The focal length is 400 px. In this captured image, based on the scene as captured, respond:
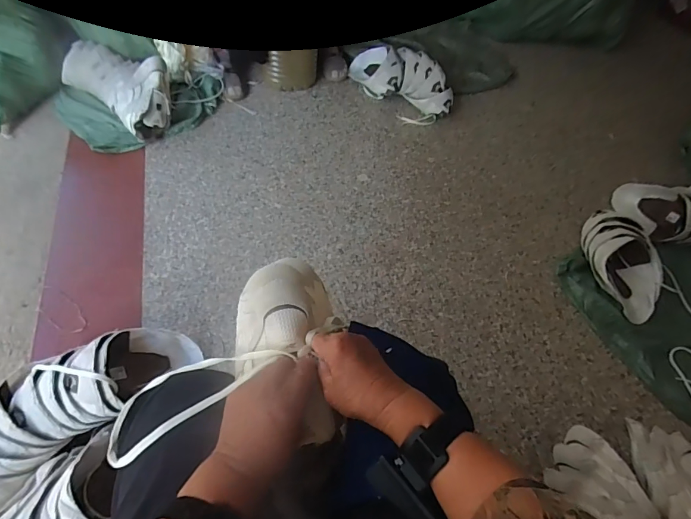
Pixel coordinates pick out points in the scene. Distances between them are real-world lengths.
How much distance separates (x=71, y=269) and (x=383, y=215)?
0.82 m

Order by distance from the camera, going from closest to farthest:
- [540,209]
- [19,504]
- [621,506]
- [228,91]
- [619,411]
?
[19,504]
[621,506]
[619,411]
[540,209]
[228,91]

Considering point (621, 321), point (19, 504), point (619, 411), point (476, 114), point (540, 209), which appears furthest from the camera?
point (476, 114)

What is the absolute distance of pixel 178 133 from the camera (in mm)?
1301

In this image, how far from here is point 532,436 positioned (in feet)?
2.84

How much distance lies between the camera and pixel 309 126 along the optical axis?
1.39 meters

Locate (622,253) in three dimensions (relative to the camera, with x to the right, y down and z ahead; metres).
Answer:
(0.760, -0.017, 1.107)

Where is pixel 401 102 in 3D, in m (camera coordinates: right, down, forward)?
(0.215, -0.597, 1.537)

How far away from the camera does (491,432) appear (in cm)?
86.3

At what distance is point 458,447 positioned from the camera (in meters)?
0.33

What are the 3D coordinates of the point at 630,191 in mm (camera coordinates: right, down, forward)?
(924, -221, 1306)

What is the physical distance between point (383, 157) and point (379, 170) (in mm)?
70

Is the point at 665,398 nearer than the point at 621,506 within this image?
No

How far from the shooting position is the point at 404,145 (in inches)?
55.12

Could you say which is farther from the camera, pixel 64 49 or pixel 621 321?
pixel 64 49

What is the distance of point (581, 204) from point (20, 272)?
1622mm

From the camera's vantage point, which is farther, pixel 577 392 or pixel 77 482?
pixel 577 392

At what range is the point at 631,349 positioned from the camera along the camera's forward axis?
38.98 inches

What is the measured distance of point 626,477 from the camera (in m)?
0.70

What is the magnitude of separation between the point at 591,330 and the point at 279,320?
91.5 centimetres

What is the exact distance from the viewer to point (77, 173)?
1.15 metres

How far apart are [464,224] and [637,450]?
666 mm

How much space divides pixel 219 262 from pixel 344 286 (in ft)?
1.08
